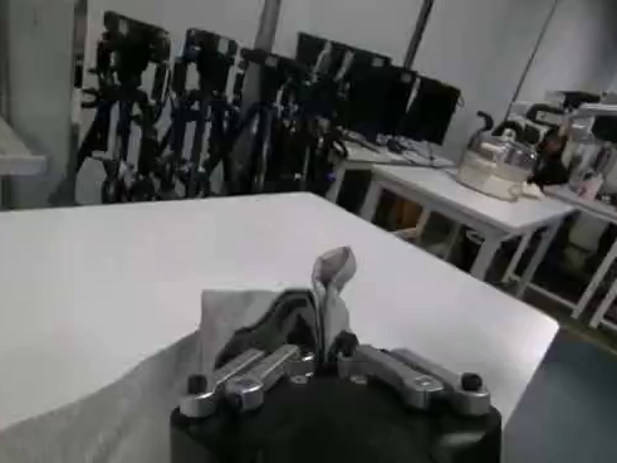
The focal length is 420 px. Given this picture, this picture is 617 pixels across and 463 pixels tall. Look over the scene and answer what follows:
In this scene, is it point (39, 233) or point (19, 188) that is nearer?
point (39, 233)

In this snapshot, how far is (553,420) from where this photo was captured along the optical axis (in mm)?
1727

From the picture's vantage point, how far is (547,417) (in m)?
1.744

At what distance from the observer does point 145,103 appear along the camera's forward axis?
1111 millimetres

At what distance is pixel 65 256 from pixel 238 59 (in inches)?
50.23

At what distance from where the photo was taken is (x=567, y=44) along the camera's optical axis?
434.7 centimetres

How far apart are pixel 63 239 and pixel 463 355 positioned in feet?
1.723

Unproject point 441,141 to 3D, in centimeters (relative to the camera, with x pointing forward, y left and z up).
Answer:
(238.8, -75.7, 51.1)

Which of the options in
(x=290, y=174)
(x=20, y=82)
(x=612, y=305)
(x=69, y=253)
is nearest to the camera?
(x=69, y=253)

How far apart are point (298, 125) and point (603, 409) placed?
188.4 cm

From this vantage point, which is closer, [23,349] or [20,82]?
[23,349]

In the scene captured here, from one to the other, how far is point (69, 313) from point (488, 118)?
397.5 centimetres

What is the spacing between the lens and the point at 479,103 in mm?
3763

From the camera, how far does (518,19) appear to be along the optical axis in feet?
11.657

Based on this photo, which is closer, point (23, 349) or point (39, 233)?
point (23, 349)

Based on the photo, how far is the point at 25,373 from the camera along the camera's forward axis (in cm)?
31.6

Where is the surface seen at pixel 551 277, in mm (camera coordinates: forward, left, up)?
(3354, -1940, -368)

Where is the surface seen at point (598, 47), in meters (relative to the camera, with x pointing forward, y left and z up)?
(4.714, -3.237, 2.054)

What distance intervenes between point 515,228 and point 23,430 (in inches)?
54.45

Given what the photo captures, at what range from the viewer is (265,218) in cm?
77.6

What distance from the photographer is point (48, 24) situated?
2.752 ft

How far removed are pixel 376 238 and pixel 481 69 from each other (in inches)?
128.95

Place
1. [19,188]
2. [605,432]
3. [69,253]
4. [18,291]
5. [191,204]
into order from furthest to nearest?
[605,432]
[19,188]
[191,204]
[69,253]
[18,291]
